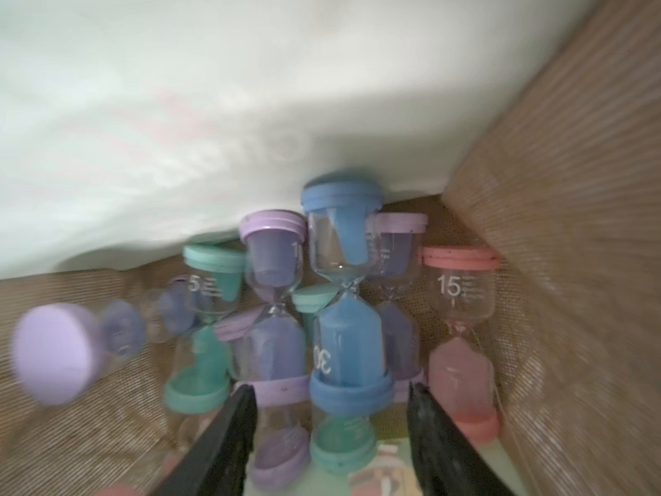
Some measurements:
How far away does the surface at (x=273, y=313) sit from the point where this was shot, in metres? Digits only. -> 0.157
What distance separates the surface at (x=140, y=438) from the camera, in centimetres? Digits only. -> 19.6
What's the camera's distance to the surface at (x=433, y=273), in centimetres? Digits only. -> 16.2
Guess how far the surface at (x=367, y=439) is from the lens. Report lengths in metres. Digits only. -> 0.171
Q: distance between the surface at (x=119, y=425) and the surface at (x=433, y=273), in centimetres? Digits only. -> 22.9
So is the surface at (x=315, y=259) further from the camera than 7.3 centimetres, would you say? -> Yes.
